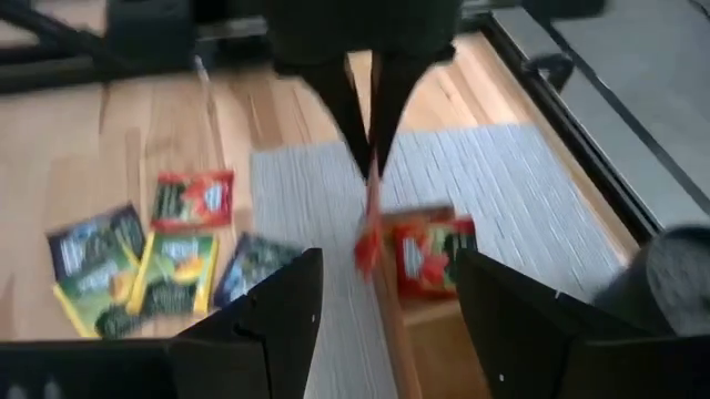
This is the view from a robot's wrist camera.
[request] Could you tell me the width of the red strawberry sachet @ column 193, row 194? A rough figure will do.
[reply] 8 cm
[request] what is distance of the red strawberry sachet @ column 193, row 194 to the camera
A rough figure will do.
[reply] 37 cm
